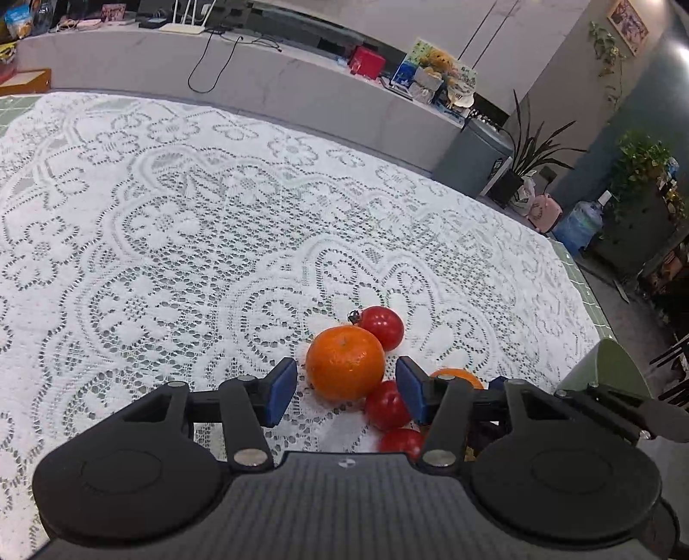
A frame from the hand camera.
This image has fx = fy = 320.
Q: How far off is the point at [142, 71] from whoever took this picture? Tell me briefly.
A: Around 94.8 centimetres.
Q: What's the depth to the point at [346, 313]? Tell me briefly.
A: It's roughly 22.9 centimetres from the lens.
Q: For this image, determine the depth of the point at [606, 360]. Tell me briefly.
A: Roughly 24.2 centimetres from the viewpoint.
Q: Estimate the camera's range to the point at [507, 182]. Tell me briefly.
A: That's 170.5 centimetres.
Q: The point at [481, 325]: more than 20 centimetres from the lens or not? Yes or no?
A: Yes
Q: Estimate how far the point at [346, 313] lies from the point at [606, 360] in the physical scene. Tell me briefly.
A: Roughly 27.1 centimetres in a straight line.
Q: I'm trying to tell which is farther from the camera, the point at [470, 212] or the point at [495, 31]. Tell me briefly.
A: The point at [495, 31] lies farther out.
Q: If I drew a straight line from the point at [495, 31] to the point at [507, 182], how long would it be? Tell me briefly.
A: That's roughly 92.4 centimetres.
